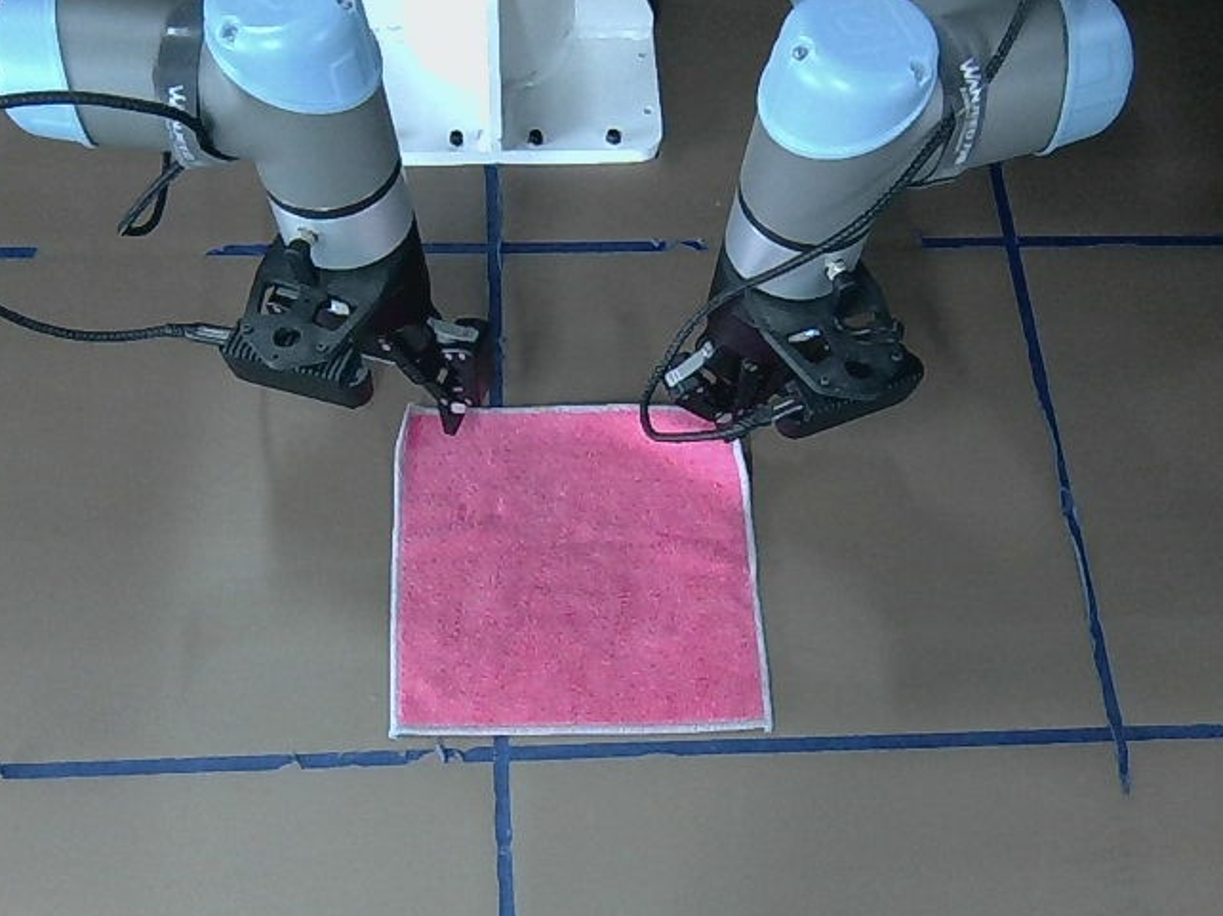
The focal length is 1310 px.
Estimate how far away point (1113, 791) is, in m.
0.84
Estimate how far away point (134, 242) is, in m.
0.97
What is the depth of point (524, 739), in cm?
83.6
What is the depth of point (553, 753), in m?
0.83
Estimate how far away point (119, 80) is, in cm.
64.0
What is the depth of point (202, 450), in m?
0.92
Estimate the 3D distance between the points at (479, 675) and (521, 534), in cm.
10.6
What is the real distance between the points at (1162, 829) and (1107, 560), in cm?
18.9
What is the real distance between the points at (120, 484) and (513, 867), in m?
0.38
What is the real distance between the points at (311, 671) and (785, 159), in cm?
43.5
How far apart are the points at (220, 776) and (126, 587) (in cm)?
15.1
